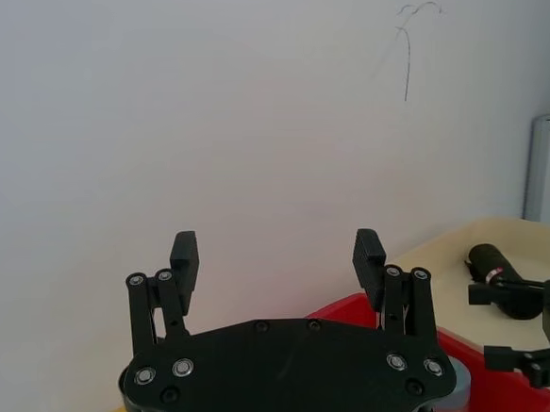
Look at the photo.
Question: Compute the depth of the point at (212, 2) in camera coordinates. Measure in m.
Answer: Depth: 0.362 m.

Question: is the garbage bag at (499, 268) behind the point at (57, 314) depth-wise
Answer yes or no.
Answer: yes

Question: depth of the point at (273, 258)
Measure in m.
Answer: The point at (273, 258) sits about 0.509 m away.

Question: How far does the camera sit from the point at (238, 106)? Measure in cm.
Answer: It's roughly 41.3 cm from the lens.

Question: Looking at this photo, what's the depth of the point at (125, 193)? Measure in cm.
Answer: It's roughly 37.5 cm from the lens.

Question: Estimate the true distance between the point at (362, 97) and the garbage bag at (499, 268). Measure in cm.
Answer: Somewhere around 36.9 cm.

